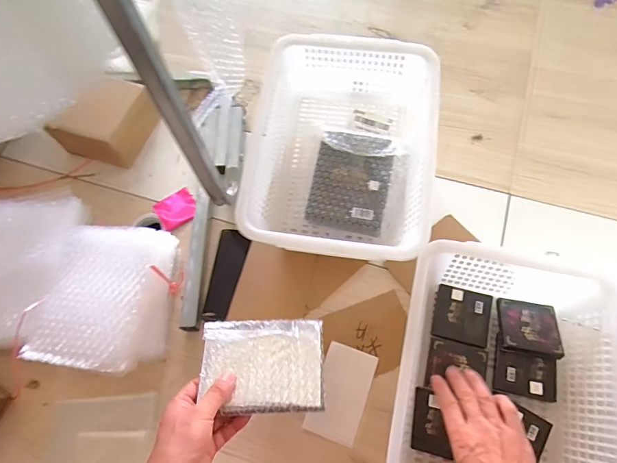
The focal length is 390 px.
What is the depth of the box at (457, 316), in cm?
59.1
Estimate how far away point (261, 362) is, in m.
0.495
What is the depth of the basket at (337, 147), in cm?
61.3
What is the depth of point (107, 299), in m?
0.559
